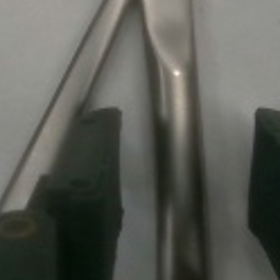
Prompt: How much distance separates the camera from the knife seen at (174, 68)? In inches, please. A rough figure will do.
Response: 4

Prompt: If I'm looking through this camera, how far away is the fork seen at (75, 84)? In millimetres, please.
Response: 113

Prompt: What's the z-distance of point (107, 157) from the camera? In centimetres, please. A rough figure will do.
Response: 8

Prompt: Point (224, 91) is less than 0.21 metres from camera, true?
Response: Yep.

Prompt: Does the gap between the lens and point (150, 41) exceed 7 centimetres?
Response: Yep.

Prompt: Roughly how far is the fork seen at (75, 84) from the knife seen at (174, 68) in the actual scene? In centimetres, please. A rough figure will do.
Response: 2

